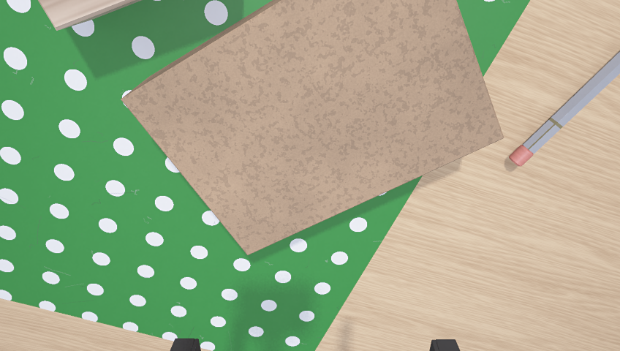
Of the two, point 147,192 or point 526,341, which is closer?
point 147,192

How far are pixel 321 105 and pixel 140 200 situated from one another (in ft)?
0.485

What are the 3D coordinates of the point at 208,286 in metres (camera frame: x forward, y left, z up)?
(0.304, 0.077, -0.084)

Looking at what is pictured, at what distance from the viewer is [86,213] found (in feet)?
0.890

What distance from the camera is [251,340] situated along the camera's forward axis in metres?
0.334

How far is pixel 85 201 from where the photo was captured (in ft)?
0.875

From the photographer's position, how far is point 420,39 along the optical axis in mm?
179

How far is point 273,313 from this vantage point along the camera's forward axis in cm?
31.9

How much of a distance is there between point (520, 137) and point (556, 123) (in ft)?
0.067

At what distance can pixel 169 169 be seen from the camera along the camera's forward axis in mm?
256

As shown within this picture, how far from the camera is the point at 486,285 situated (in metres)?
0.308

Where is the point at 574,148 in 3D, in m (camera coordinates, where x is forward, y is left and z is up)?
(0.252, -0.166, 0.017)

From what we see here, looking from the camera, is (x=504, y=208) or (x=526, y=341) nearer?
(x=504, y=208)

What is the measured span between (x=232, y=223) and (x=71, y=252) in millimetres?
144

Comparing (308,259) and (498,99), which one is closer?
(498,99)

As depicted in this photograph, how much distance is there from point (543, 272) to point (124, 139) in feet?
1.014

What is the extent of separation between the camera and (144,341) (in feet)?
1.098
